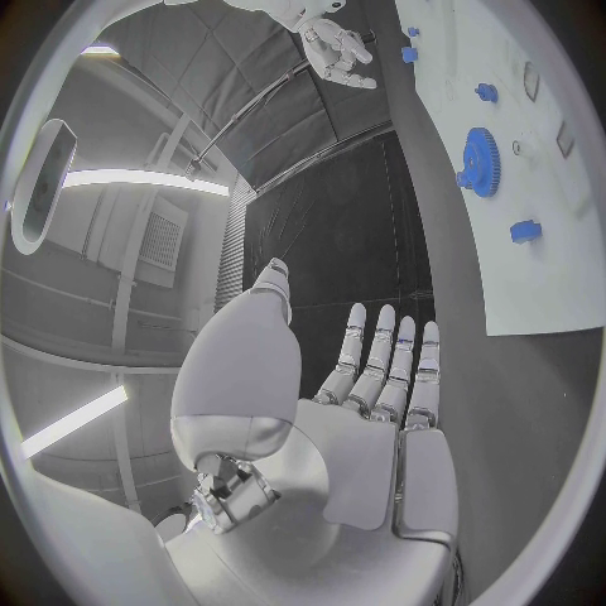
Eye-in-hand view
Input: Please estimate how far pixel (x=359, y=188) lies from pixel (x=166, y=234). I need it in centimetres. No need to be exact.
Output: Around 206 centimetres.
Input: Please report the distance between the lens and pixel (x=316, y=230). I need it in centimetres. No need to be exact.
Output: 95 centimetres, roughly.
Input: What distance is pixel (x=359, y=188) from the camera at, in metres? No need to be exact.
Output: Roughly 0.81 metres.
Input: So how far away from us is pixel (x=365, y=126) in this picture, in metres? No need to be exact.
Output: Close to 0.83 metres.
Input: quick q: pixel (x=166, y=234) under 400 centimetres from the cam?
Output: Yes.
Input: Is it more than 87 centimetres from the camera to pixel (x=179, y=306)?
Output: Yes.
